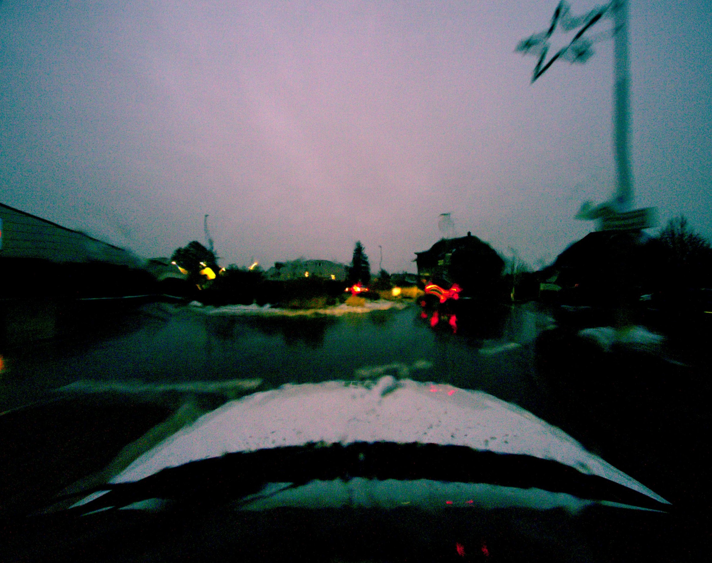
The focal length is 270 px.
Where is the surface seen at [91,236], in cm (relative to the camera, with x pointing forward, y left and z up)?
(2529, 2558, 403)

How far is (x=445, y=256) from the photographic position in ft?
91.4

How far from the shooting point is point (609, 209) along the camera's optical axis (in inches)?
175

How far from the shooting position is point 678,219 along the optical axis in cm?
399

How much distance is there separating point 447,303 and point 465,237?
44.3 metres

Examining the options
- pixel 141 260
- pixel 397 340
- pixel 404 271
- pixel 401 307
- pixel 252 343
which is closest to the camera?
pixel 252 343

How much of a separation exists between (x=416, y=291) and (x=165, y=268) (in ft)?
97.1

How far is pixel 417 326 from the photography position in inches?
344

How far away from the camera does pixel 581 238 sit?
4.70 m

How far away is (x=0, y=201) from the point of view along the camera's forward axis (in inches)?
819

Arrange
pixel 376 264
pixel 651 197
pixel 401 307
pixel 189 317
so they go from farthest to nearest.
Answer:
pixel 376 264 → pixel 401 307 → pixel 189 317 → pixel 651 197

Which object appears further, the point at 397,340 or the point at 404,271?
the point at 404,271

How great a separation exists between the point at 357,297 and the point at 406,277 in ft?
109

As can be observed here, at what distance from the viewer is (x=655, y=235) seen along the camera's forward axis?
4.11 metres

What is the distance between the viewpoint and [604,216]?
14.6 feet

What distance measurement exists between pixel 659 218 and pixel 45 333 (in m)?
7.66

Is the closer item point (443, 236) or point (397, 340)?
point (397, 340)

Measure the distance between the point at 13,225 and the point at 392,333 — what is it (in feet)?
107

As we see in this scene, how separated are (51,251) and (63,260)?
1.01 meters

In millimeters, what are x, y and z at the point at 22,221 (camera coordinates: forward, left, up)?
(21791, 27666, 4736)

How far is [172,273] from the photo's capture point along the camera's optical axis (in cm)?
3708

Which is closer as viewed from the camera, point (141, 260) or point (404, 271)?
point (141, 260)

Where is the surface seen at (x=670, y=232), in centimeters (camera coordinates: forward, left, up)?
(405, -470, 71)
